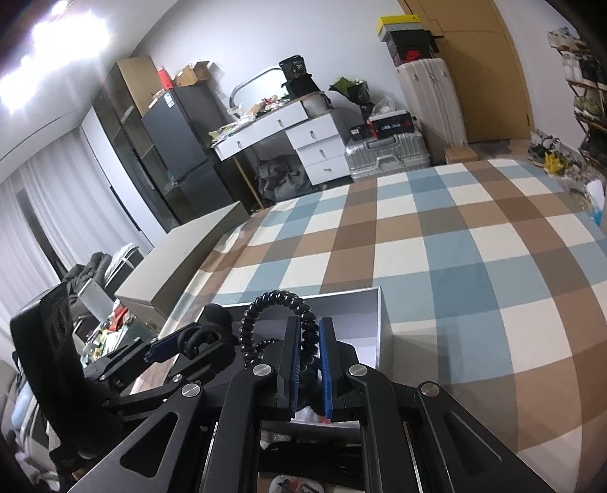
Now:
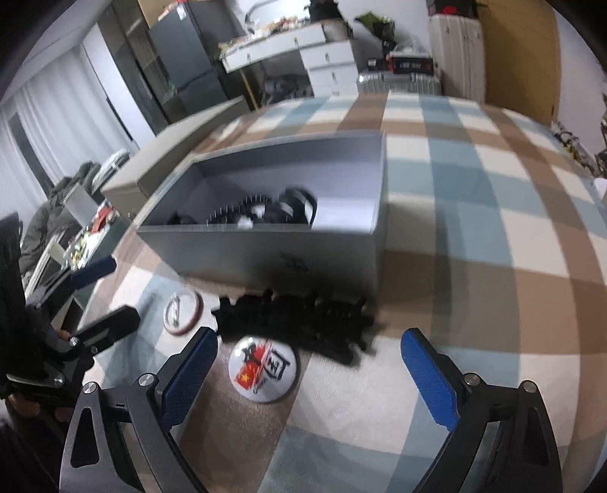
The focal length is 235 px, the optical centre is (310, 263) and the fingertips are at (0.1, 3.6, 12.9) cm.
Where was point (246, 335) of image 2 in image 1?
[279, 475]
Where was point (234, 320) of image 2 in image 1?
[269, 461]
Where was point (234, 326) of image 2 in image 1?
[270, 467]
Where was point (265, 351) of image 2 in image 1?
[298, 486]
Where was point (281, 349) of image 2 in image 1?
[310, 484]
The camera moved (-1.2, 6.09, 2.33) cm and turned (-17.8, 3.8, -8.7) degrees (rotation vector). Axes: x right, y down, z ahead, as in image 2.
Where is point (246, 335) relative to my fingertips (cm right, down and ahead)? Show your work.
Match in image 1: (279, 475)
Lens distortion: too large to triangulate
Depth ≈ 13.7 cm
Right of the camera ≈ -4.0 cm
Down from the camera ≈ 4.5 cm
Offset = (right, down, depth) - fingertips = (-4.0, 4.5, 13.7) - (0.1, 3.6, 12.9) = (-4.1, 0.9, 0.8) cm
Between the fingers? maybe
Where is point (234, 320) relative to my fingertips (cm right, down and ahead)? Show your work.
Match in image 1: (269, 461)
Lens distortion: too large to triangulate
Depth ≈ 13.8 cm
Right of the camera ≈ -4.8 cm
Down from the camera ≈ 3.5 cm
Offset = (right, down, depth) - fingertips = (-4.8, 3.5, 13.8) - (0.1, 3.6, 12.9) = (-4.9, -0.1, 0.9) cm
Between the fingers? maybe
